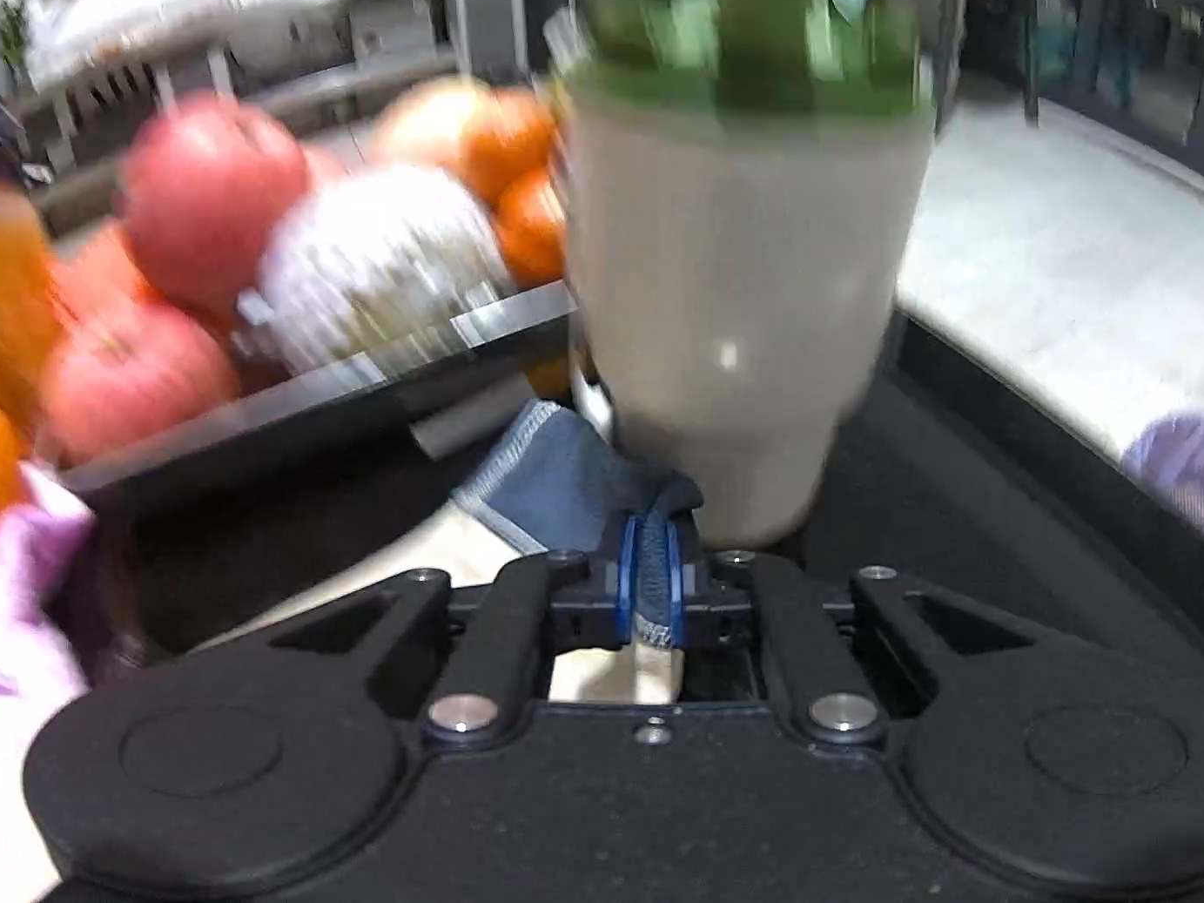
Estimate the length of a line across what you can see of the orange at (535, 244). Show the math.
Actual span ≈ 3.3 cm
Opposite edges: (519, 179), (545, 282)
Apparent span = √((545 − 519)² + (282 − 179)²) = 106 px
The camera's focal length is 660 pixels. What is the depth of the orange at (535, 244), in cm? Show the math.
Depth = focal length × actual span / apparent span = 660 × 3.3 / 106 = 20.5 cm
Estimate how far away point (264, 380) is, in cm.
18.4
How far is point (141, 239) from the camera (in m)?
0.162
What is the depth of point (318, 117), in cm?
182.7
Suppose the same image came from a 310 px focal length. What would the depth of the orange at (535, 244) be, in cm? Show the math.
Depth = focal length × actual span / apparent span = 310 × 3.3 / 106 = 9.7 cm
